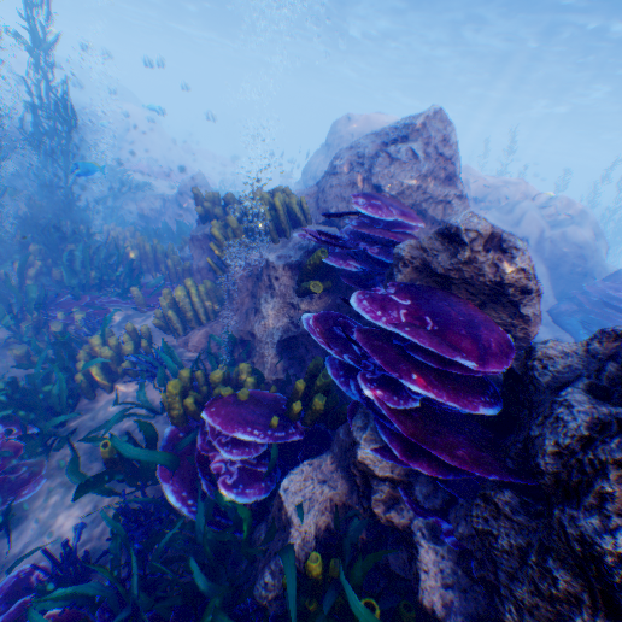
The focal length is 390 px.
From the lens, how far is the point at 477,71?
32.8 meters

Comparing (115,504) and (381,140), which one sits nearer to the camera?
(115,504)

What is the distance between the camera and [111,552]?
10.7 ft

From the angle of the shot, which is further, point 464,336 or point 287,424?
point 287,424

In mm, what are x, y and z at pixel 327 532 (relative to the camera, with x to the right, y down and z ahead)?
(127, 1712, 2960)

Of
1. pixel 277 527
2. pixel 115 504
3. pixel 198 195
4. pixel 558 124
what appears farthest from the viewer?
pixel 558 124

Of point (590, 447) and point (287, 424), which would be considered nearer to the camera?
point (590, 447)

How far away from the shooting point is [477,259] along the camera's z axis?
107 inches

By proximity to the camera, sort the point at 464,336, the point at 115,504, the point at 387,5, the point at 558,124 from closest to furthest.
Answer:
1. the point at 464,336
2. the point at 115,504
3. the point at 387,5
4. the point at 558,124

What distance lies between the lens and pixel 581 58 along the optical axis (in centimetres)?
2493

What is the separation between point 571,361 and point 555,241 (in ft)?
37.0

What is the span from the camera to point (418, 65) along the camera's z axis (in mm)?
35101

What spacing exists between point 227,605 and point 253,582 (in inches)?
8.8

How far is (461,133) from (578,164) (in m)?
27.7

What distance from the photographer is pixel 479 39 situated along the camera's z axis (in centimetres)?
2570

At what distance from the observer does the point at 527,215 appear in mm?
11218

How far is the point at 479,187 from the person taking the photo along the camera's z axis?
13810 millimetres

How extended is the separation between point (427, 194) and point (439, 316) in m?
4.05

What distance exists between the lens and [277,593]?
2.76 m

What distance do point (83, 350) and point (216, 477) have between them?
301cm

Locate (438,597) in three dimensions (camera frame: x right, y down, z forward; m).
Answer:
(0.75, 1.69, 2.25)

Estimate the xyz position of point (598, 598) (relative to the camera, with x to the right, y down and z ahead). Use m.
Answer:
(1.13, 1.13, 1.50)

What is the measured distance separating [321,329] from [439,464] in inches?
52.0
